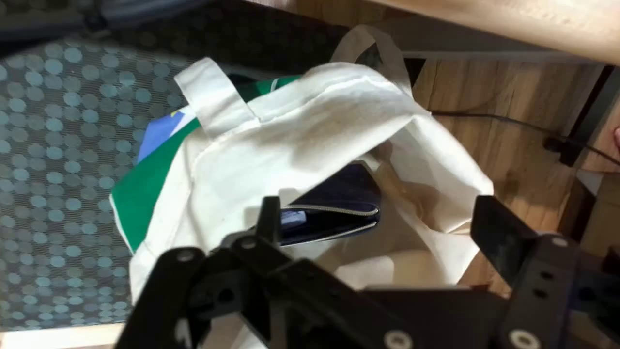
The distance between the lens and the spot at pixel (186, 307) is 0.088 meters.
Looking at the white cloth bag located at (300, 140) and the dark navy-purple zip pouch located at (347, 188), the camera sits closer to the white cloth bag.
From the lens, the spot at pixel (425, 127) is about 0.202 meters away.
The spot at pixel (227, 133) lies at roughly 0.209 meters from the camera.
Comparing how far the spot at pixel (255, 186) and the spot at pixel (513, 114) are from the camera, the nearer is the spot at pixel (255, 186).
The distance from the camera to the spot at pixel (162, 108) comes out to 0.357 meters.
